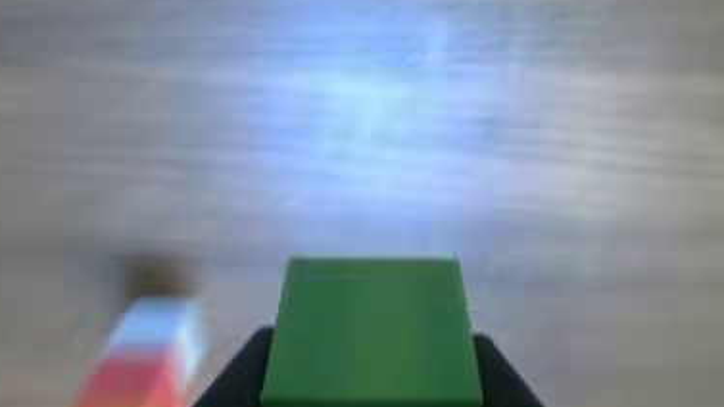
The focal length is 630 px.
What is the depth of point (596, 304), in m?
0.23
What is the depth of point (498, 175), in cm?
20.9
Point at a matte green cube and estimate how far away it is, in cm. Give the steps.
Pixel: (373, 386)
Edges: (264, 384), (479, 384)
Apparent size = 479 - 264 = 215 px
True size ≈ 2.7 cm
Distance = focal length * true size / apparent size = 630 * 2.7 / 215 = 7.9 cm
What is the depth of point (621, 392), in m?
0.26
